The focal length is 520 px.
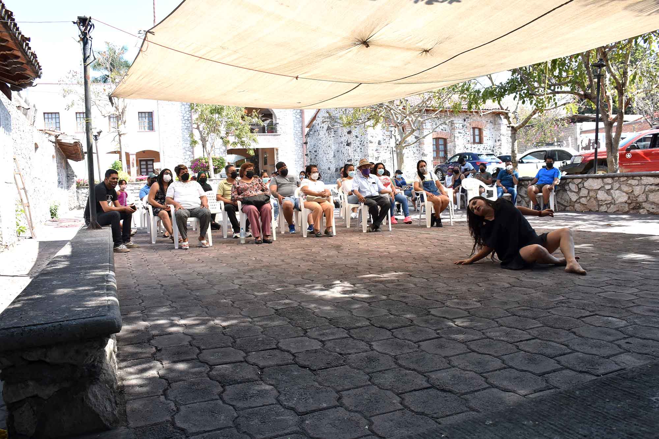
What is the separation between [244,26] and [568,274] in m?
3.73

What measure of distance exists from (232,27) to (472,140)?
28.6 metres

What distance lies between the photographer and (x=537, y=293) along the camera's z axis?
4.15 metres

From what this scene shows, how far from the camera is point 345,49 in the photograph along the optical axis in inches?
218

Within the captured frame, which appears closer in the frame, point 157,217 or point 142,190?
point 157,217

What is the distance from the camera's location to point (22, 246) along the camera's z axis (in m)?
8.55

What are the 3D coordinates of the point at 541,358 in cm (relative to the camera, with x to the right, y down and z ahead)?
(112, 73, 276)

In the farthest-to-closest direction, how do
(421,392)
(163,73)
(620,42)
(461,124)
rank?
(461,124), (620,42), (163,73), (421,392)

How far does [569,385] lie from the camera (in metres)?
2.42

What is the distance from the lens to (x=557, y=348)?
114 inches

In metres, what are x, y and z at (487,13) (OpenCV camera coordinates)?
(1.41, -1.85, 4.67)

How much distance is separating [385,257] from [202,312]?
2.90m

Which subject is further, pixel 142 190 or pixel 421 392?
pixel 142 190

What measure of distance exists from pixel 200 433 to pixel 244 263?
415 cm

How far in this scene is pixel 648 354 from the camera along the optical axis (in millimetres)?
2725

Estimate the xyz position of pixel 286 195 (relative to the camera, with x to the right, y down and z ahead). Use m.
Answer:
(-0.80, -0.44, 9.80)

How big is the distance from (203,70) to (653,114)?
90.6ft

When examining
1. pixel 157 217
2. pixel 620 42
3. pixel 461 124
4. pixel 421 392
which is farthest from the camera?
pixel 461 124

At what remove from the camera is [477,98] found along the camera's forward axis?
13.1 m

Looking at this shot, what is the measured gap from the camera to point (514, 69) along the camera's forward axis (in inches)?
523

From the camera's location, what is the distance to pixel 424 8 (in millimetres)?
4566

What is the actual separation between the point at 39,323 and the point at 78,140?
64.5ft

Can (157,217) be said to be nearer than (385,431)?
No
